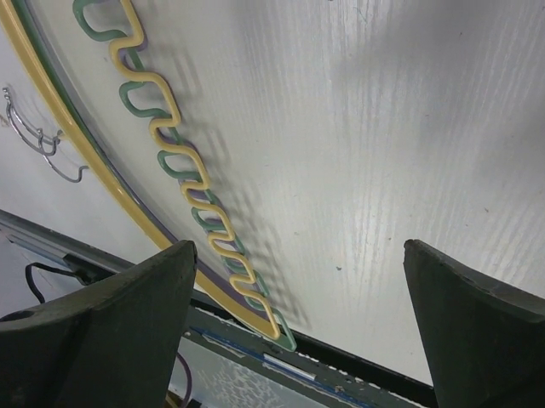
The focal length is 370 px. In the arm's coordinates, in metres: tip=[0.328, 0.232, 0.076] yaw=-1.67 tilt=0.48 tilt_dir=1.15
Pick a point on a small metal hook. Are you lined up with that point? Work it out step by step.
Small metal hook: pixel (37, 132)
Where the gripper would land: (357, 157)
Error right in the picture: about -0.313 m
Error up in the picture: about -0.067 m, ignoring height (the point only appears above the landing spot because of the viewpoint)
Picture right, in the arm's axes = (cos(yaw), sin(yaw)) = (cos(-1.67), sin(-1.67)) = (-0.099, -0.995)
Picture up, in the arm's axes = (-sin(yaw), cos(yaw)) = (0.995, -0.099)
Move = error right * picture right + error up * picture up = -0.313 * (-0.099, -0.995) + (-0.067) * (0.995, -0.099) = (-0.036, 0.318) m
Goal = tip + move = (0.328, 0.232) + (-0.036, 0.318) = (0.292, 0.550) m
Length of the move = sqrt((-0.036)^2 + 0.318^2) = 0.320 m
Lined up (within 0.02 m)? 0.320 >= 0.02, so no
